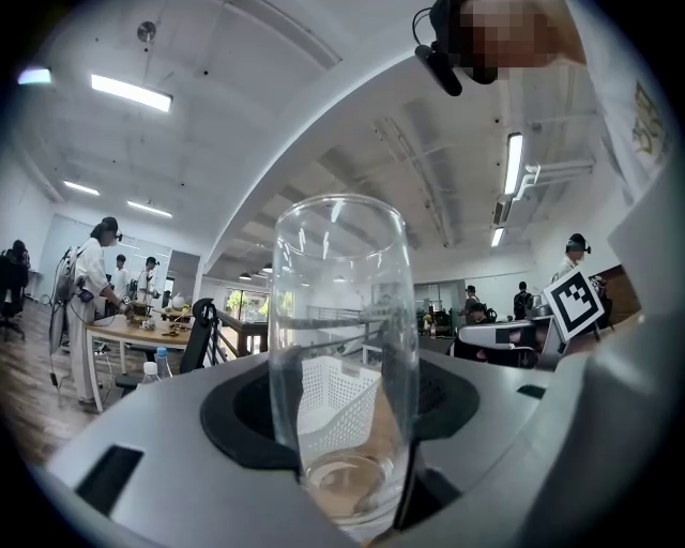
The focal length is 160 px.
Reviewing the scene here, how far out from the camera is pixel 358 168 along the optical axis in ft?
8.920

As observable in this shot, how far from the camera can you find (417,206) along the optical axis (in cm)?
364.1

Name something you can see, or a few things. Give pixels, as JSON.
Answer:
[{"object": "cup", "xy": [343, 353]}]

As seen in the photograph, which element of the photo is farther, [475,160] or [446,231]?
[446,231]

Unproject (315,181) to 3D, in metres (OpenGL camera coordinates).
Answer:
(-0.544, 1.910, -3.182)

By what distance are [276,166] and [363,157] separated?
6.687 feet

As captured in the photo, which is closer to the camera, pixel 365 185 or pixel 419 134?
pixel 419 134

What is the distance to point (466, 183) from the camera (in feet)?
8.226

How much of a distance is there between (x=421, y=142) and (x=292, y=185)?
2680 millimetres

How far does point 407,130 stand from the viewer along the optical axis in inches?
68.41

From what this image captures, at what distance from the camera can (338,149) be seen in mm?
2316

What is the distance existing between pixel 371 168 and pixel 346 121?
2.297 metres

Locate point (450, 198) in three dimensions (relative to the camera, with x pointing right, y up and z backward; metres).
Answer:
(2.438, 1.609, -3.032)

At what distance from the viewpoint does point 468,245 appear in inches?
192.40

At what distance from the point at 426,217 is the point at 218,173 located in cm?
519.6

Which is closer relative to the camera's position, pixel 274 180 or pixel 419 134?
pixel 274 180

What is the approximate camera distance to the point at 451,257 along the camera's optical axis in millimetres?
5233

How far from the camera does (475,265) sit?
4.667m
